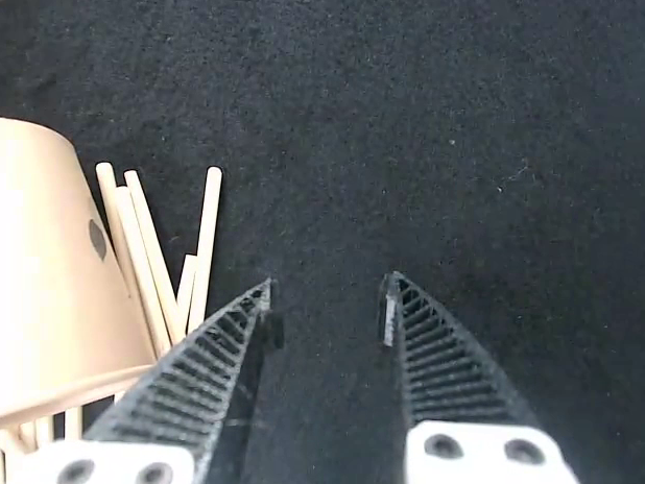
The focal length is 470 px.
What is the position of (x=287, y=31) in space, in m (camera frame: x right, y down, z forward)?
(-0.015, -0.090, 0.201)

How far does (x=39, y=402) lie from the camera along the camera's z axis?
0.124m

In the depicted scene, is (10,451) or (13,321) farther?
(10,451)

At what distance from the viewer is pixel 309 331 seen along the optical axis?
0.190 meters

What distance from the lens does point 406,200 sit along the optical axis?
0.196 metres

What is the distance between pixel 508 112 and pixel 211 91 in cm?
12.5

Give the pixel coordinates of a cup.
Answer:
(42,272)

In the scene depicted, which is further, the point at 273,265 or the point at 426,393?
the point at 273,265

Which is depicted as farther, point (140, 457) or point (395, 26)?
point (395, 26)

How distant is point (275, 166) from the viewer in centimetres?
19.6

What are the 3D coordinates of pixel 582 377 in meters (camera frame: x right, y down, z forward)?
(0.104, 0.054, 0.192)

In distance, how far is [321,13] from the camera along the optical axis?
0.662ft

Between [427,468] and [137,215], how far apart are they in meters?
0.152

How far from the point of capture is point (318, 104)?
0.198 meters

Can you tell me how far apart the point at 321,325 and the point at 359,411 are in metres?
0.036

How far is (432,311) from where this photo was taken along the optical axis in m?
0.118

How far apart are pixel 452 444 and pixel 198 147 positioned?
0.506ft

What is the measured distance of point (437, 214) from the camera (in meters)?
0.196
